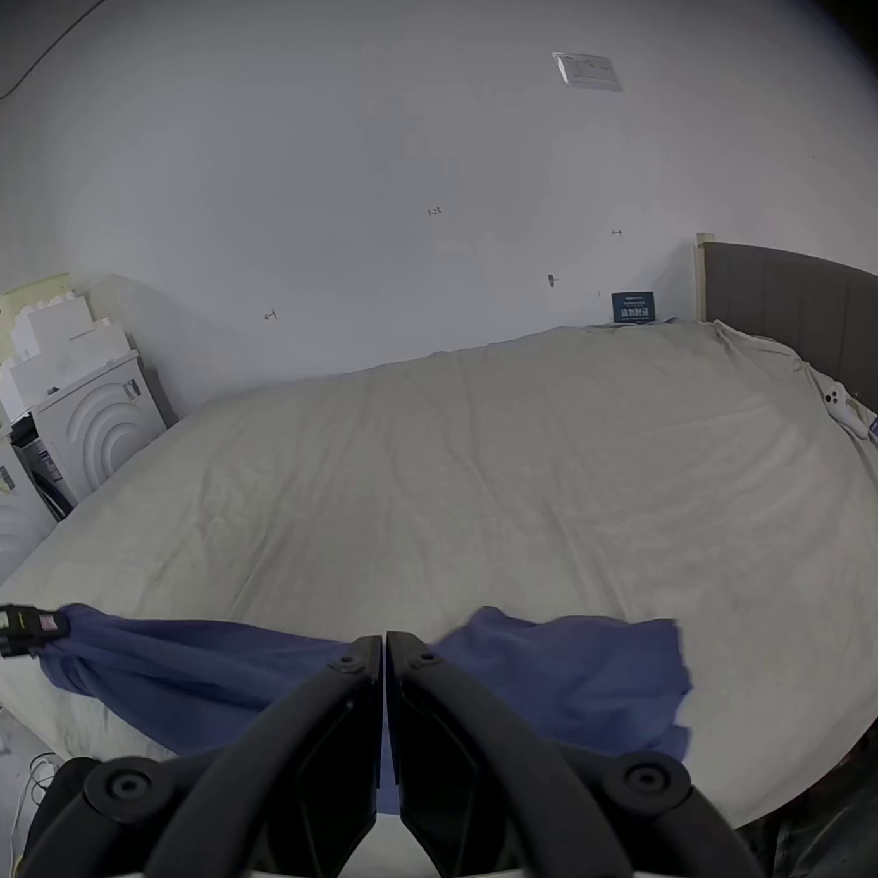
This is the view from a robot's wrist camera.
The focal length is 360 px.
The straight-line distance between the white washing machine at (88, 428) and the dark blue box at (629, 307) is 75.8 inches.
